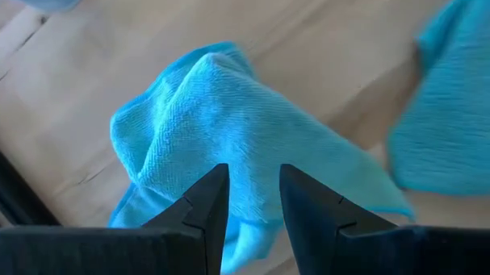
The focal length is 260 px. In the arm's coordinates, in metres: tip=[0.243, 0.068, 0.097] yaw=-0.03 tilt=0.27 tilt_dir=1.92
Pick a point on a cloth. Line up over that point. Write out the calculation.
Cloth: pixel (438, 143)
Where the gripper would land: (258, 154)
Error right in the image ≈ 0.130 m
Error up in the image ≈ 0.003 m
Image right, in the arm's axes = (cos(yaw), sin(yaw)) = (cos(-0.03), sin(-0.03)) = (1.000, -0.030)
Image up, in the arm's axes = (-sin(yaw), cos(yaw)) = (0.030, 1.000)
Move = error right × image right + error up × image up = 0.130 × (1.000, -0.030) + 0.003 × (0.030, 1.000) = (0.130, -0.001) m
Goal = tip + move = (0.243, 0.068) + (0.130, -0.001) = (0.373, 0.067) m
Length of the move = √(0.130² + (-0.001)²) = 0.130 m
Lined up to begin with (within 0.02 m)? 0.130 ≥ 0.02, so no
